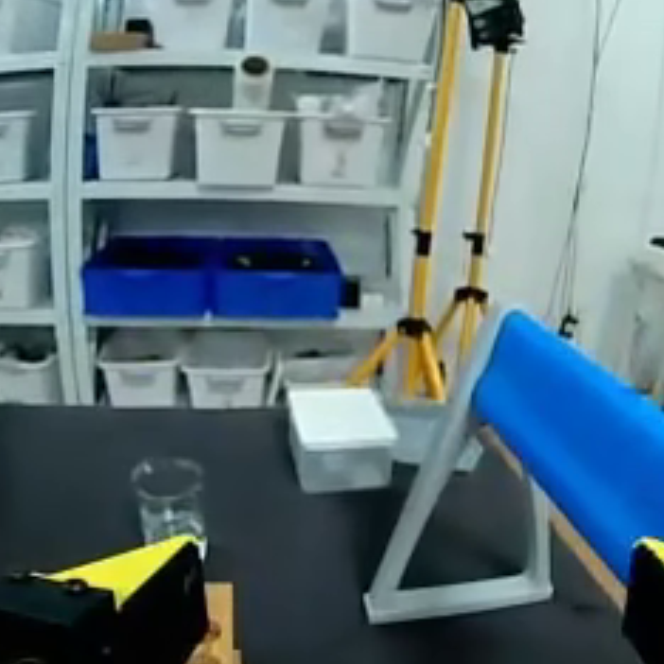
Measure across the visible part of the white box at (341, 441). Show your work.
True size ≈ 11.0 cm
Edge pixels: (290, 441), (395, 441)
Apparent size = 395 - 290 = 105 px
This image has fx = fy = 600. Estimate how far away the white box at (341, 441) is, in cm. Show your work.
Distance = focal length · true size / apparent size = 600 · 11.0 / 105 = 62.9 cm
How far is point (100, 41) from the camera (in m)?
1.484
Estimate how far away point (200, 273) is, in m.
1.769
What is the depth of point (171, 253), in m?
2.078
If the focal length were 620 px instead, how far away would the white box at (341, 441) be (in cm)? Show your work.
Distance = focal length · true size / apparent size = 620 · 11.0 / 105 = 65.0 cm
